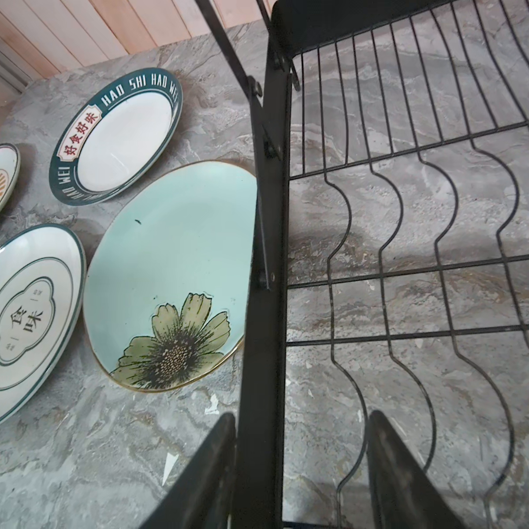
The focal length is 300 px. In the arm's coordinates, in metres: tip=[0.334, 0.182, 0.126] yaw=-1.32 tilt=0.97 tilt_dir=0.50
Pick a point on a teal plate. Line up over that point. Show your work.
Teal plate: pixel (169, 269)
Spot straight below the gripper: (354, 421)
Gap right in the picture: about -0.161 m
Gap up in the picture: about 0.119 m
Picture right, in the arm's axes = (cos(yaw), sin(yaw)) = (cos(-1.32), sin(-1.32)) = (0.248, -0.969)
Picture up, in the arm's axes = (-sin(yaw), cos(yaw)) = (0.969, 0.248)
Move = gap right * picture right + gap up * picture up = -0.161 * (0.248, -0.969) + 0.119 * (0.969, 0.248) = (0.075, 0.186) m
Target = tip + move = (0.334, 0.182) + (0.075, 0.186) = (0.409, 0.368) m
Distance to move = sqrt(0.075^2 + 0.186^2) = 0.201 m
Lined up before the move (within 0.02 m)? 0.201 >= 0.02, so no
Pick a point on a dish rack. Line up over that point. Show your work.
Dish rack: pixel (481, 92)
Spot straight below the gripper: (354, 421)
Gap right in the picture: about 0.123 m
Gap up in the picture: about 0.217 m
Picture right, in the arm's axes = (cos(yaw), sin(yaw)) = (cos(-1.32), sin(-1.32)) = (0.248, -0.969)
Picture up, in the arm's axes = (-sin(yaw), cos(yaw)) = (0.969, 0.248)
Move = gap right * picture right + gap up * picture up = 0.123 * (0.248, -0.969) + 0.217 * (0.969, 0.248) = (0.241, -0.065) m
Target = tip + move = (0.334, 0.182) + (0.241, -0.065) = (0.575, 0.117) m
Distance to move = sqrt(0.241^2 + (-0.065)^2) = 0.250 m
Lined up before the move (within 0.02 m)? 0.250 >= 0.02, so no
